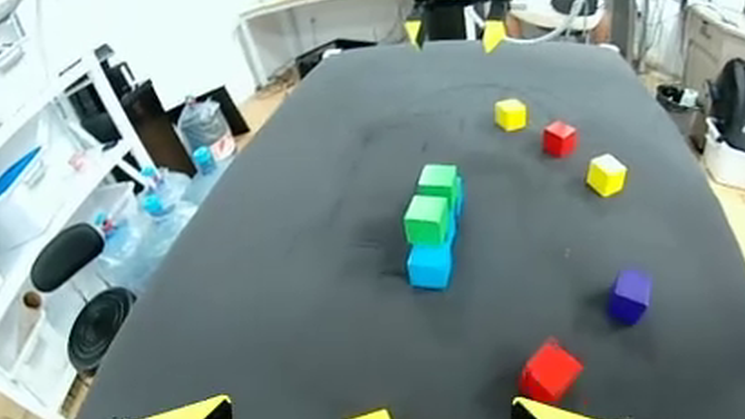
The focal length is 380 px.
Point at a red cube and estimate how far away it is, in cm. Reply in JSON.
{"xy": [551, 372], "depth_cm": 22.3}
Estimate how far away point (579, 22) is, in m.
1.578
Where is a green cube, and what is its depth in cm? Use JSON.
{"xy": [426, 218], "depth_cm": 29.8}
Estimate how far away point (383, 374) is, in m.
0.283
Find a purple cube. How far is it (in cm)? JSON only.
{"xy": [631, 287], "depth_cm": 24.6}
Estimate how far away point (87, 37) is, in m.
1.395
